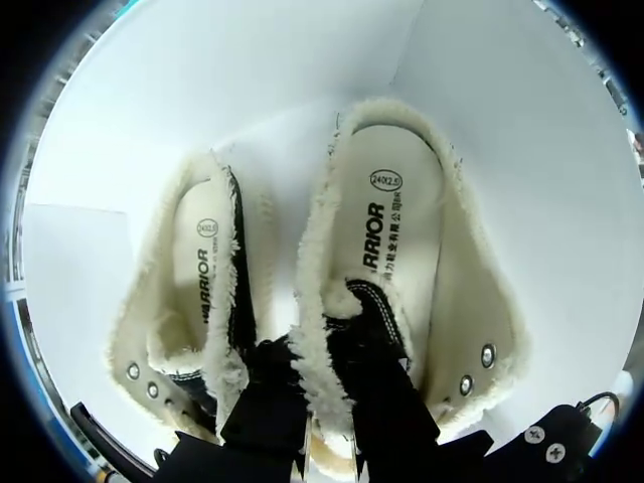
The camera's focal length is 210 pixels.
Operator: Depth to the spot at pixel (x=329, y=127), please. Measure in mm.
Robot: Its depth is about 136 mm.
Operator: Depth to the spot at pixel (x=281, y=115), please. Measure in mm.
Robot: Its depth is about 135 mm.
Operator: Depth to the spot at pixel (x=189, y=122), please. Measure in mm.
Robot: Its depth is about 121 mm.
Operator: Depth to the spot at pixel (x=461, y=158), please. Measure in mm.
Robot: Its depth is about 139 mm.
